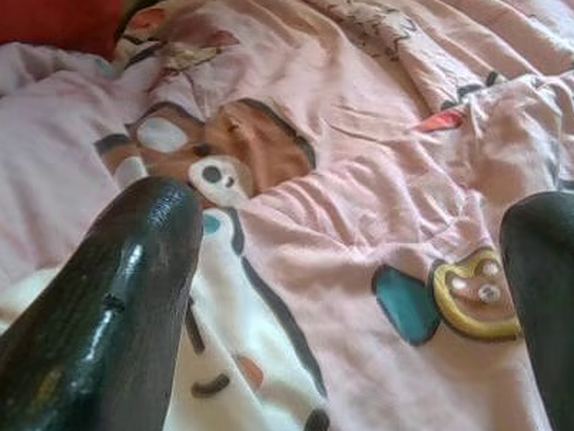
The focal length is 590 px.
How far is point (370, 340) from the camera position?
336mm

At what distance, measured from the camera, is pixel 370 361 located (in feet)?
1.072

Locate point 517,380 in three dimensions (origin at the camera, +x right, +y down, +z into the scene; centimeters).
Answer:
(13.3, 9.5, 33.2)

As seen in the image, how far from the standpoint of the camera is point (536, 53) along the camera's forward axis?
2.217 ft

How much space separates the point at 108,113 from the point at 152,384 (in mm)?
435

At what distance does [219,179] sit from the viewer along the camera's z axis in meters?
0.457

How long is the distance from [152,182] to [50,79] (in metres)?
0.474

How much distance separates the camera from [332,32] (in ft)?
2.208

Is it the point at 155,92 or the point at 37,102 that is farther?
the point at 155,92

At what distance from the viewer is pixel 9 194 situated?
339 millimetres

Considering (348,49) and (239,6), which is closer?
(348,49)

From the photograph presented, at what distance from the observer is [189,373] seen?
258 mm

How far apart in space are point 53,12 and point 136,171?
0.231 metres

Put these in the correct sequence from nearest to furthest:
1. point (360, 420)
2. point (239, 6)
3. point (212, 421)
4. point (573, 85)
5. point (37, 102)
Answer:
point (212, 421) → point (360, 420) → point (37, 102) → point (573, 85) → point (239, 6)

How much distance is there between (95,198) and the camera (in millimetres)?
376

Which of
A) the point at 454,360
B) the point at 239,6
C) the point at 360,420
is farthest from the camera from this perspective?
the point at 239,6

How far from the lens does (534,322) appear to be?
91 millimetres

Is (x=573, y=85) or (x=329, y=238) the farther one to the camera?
(x=573, y=85)

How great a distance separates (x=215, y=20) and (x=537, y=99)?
37.7 centimetres

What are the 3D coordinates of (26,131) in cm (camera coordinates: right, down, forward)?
(-17.7, -5.8, 39.8)

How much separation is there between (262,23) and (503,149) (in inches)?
14.01

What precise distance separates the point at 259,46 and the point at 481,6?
342 millimetres

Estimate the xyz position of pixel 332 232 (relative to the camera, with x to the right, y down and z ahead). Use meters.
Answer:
(0.031, 0.012, 0.389)
